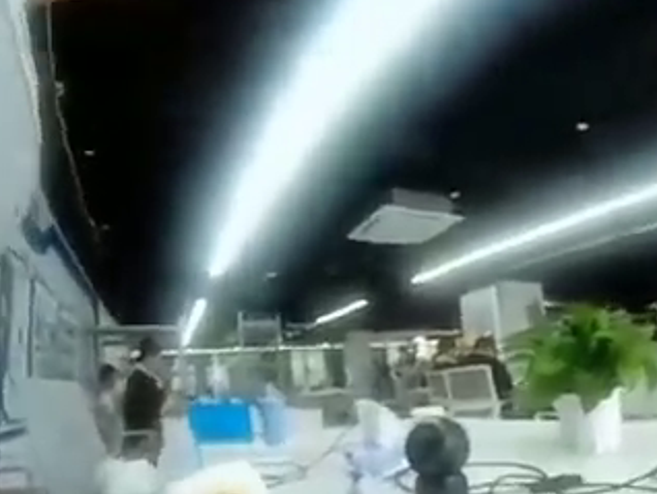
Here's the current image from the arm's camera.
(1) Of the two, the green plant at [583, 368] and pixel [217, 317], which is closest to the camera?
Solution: The green plant at [583, 368], I think.
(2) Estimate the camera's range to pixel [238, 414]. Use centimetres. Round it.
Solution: It's about 134 centimetres away.
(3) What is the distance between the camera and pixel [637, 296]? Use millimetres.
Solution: It's 4353 millimetres away.
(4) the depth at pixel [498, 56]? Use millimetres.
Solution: 2298 millimetres from the camera.
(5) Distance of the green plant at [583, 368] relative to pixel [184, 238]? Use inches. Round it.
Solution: Close to 168 inches.
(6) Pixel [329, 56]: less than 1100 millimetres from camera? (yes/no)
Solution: No
